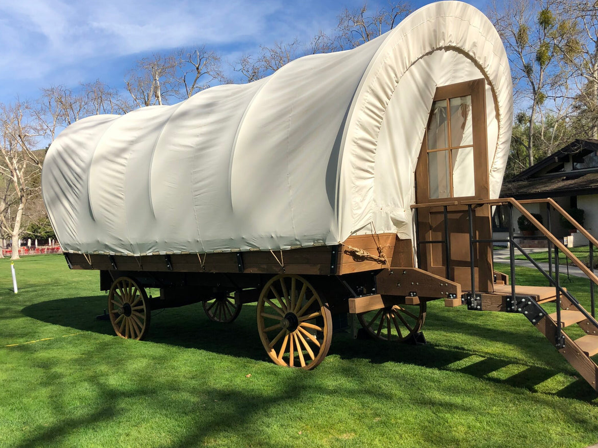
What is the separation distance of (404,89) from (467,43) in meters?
0.99

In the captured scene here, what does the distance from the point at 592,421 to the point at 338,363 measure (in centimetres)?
284

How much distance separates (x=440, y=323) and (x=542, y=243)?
1657 centimetres

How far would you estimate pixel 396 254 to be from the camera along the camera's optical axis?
5.67 metres

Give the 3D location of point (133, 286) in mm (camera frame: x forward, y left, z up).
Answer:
(8240, 2622, -995)

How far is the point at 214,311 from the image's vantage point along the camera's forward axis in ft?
32.1

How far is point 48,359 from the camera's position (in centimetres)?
702

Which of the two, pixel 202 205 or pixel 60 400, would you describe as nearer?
pixel 60 400

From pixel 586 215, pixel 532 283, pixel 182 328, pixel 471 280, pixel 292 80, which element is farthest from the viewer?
pixel 586 215

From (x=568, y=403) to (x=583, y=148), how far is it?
2296 cm

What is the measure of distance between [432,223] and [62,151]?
618cm

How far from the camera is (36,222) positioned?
52.8 m

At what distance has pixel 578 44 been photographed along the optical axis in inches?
1064

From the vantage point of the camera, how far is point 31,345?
8031mm

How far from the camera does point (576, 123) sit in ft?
112

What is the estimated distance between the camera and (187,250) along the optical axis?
21.8 ft

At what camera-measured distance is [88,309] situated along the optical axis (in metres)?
11.9

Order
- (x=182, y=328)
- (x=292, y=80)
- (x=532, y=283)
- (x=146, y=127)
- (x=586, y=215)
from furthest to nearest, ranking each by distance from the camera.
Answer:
1. (x=586, y=215)
2. (x=532, y=283)
3. (x=182, y=328)
4. (x=146, y=127)
5. (x=292, y=80)

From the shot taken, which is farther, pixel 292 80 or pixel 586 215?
pixel 586 215

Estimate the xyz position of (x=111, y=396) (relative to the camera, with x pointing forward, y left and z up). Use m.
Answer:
(5.27, 1.91, -1.76)

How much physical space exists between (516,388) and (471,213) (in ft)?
5.83

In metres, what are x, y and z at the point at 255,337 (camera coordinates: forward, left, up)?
(8.13, 0.68, -1.79)

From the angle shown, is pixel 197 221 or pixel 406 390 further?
pixel 197 221
